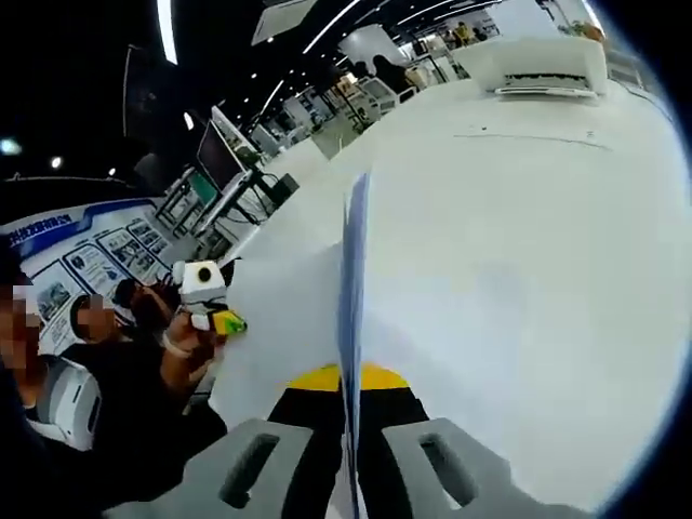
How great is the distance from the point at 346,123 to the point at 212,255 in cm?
409.6

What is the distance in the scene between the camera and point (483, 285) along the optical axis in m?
0.15

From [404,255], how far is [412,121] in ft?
1.61

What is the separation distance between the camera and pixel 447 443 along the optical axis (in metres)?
0.04

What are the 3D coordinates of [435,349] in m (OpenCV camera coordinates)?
(0.064, 0.063, 0.147)

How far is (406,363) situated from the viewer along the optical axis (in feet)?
0.50

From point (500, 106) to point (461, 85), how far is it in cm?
40.0

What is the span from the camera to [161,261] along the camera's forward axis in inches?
106.50

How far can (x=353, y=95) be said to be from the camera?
11.768ft

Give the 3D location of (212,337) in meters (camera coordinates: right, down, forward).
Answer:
(-0.233, 0.131, 0.331)

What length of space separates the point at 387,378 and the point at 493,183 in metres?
0.24

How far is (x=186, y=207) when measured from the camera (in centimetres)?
410.7

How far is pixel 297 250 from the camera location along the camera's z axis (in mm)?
384

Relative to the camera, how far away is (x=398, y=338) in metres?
0.17

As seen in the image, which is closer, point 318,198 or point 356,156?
point 318,198

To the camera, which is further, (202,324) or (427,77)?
(427,77)

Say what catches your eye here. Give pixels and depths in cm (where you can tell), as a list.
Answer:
- printer (541, 67)
- desk (519, 292): 13.0 cm
- papers (351, 292)

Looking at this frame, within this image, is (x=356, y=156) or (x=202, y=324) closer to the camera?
(x=202, y=324)
